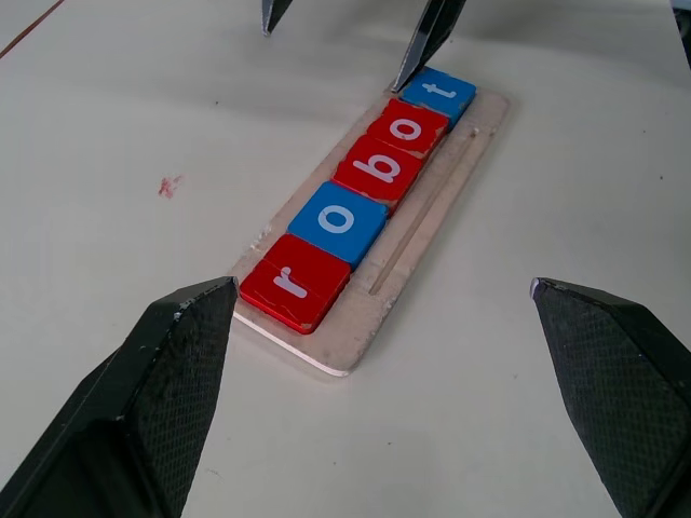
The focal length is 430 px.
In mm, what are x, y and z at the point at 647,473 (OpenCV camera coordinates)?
(46, 33, 64)

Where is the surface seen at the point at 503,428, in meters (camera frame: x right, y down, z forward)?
(0.052, 0.056, 0.139)

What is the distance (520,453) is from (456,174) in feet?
0.382

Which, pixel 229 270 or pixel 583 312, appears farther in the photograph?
pixel 229 270

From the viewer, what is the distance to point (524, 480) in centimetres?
13.0

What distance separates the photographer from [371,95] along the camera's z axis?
0.719 feet

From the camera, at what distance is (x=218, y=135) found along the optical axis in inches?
7.85

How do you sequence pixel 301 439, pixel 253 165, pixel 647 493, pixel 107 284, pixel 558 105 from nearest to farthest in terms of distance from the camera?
1. pixel 647 493
2. pixel 301 439
3. pixel 107 284
4. pixel 253 165
5. pixel 558 105

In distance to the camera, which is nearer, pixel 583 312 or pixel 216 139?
pixel 583 312

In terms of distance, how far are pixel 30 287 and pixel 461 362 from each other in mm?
161

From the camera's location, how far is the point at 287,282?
0.510 ft

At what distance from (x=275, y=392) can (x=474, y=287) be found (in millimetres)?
84

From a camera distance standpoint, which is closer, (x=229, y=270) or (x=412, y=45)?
(x=229, y=270)

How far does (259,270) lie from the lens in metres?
0.158

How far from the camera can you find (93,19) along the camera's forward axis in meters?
0.236

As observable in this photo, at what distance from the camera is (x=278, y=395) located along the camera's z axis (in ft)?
0.472

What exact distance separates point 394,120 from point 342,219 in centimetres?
6.4

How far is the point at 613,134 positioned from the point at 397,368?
0.548 ft

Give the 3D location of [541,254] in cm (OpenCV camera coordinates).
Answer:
(8.0, -0.3, 17.4)

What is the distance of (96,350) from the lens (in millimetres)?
146

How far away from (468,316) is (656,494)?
0.323 ft

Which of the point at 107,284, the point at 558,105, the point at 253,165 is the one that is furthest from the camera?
the point at 558,105

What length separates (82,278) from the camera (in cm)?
15.8
